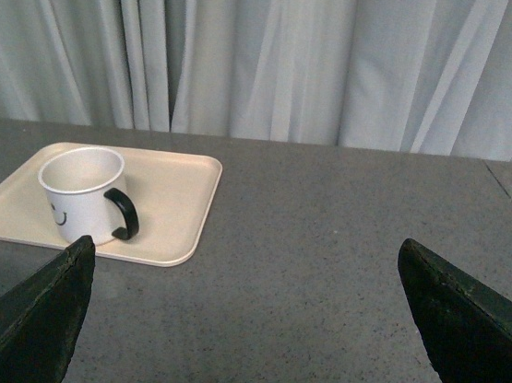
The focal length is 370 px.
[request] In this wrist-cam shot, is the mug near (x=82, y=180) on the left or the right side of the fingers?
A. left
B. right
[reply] A
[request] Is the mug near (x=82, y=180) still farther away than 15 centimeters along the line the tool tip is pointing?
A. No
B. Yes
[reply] B
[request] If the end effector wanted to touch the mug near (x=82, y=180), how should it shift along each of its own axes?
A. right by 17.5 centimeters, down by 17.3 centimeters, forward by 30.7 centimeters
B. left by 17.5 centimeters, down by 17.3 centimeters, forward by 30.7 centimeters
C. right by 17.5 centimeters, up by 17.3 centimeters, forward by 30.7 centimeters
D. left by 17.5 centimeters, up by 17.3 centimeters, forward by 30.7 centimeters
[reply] B
